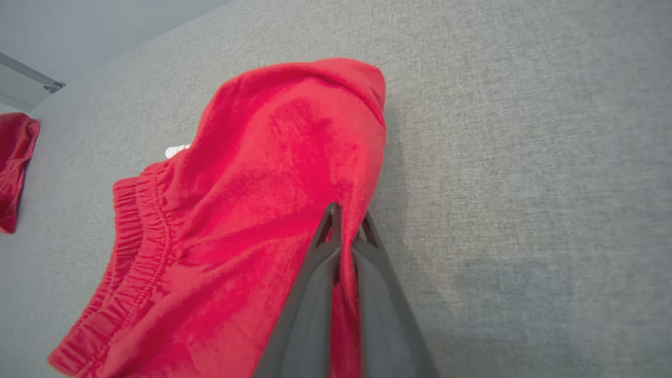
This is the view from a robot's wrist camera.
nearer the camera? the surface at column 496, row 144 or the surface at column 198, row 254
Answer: surface at column 496, row 144
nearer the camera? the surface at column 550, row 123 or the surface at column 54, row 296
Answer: surface at column 550, row 123
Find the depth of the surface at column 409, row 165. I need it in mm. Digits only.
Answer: 128
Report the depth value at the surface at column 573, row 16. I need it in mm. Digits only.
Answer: 123
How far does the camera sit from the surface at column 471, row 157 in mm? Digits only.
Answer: 119
